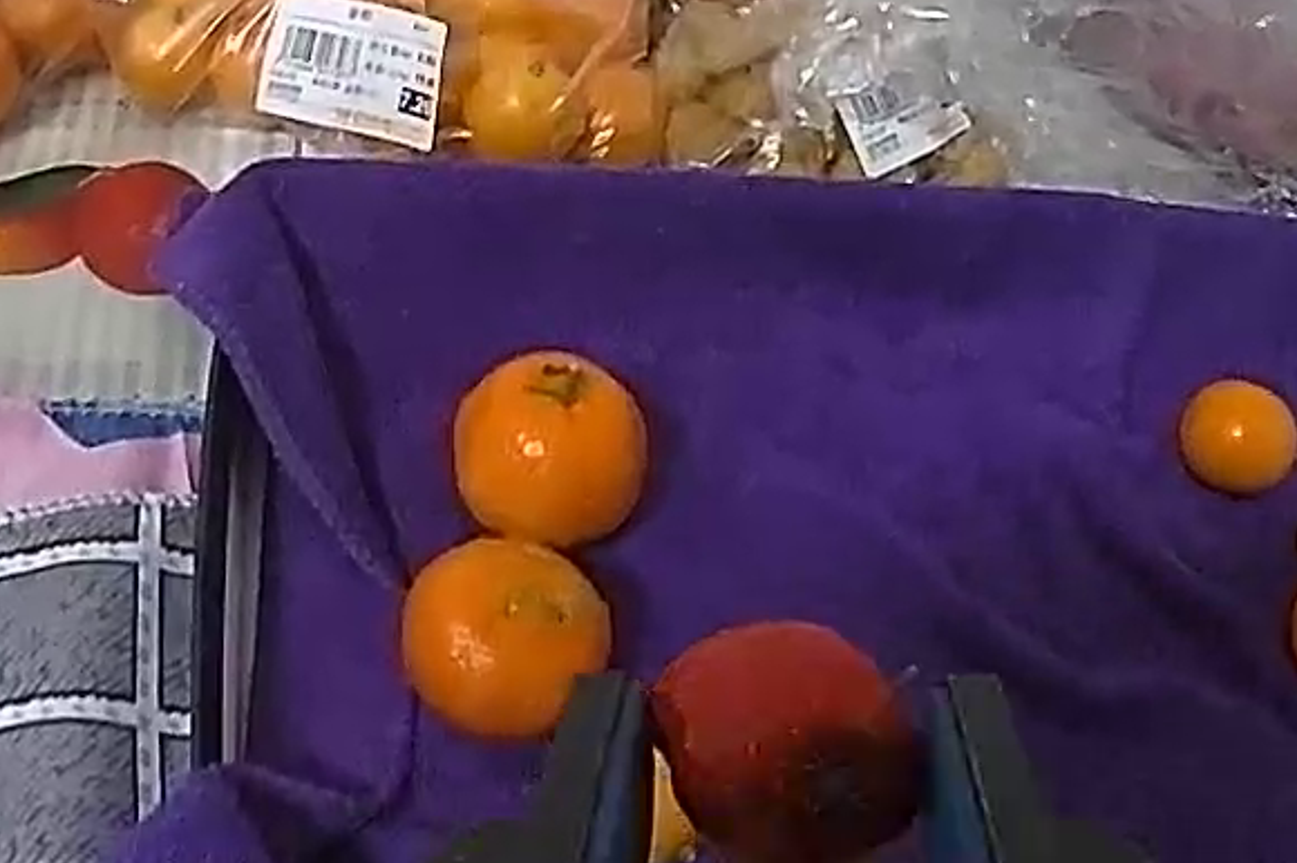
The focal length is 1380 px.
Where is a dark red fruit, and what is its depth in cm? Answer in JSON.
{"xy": [794, 754], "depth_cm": 11.4}
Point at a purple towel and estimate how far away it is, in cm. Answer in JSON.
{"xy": [942, 356], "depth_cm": 37.7}
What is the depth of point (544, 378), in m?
0.292
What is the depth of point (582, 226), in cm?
34.7
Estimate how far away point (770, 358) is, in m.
0.364
